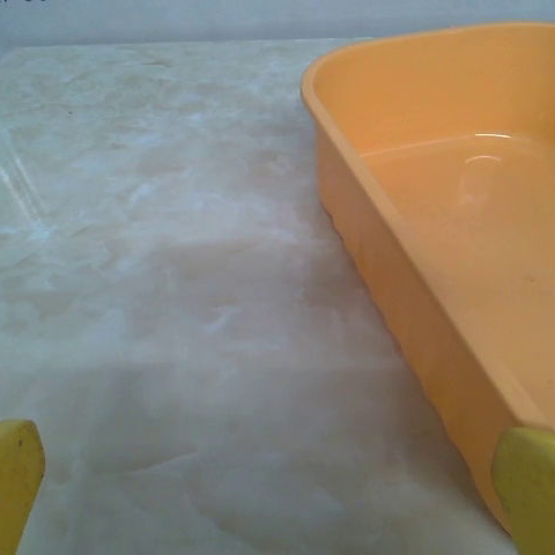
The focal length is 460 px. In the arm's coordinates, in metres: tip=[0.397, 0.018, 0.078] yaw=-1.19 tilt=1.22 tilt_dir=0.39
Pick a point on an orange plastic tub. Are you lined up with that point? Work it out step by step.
Orange plastic tub: pixel (481, 147)
Spot straight below the gripper: (270, 535)
Gap right in the image ≈ 0.122 m
Gap up in the image ≈ 0.198 m
Image right, in the arm's axes = (cos(yaw), sin(yaw)) = (cos(-1.19), sin(-1.19)) = (0.372, -0.928)
Image up, in the arm's axes = (-sin(yaw), cos(yaw)) = (0.928, 0.372)
Move = gap right × image right + gap up × image up = 0.122 × (0.372, -0.928) + 0.198 × (0.928, 0.372) = (0.229, -0.040) m
New position = tip + move = (0.397, 0.018) + (0.229, -0.040) = (0.626, -0.022) m
Length of the move = √(0.229² + (-0.040)²) = 0.232 m
Lined up (within 0.02 m)? 0.232 ≥ 0.02, so no
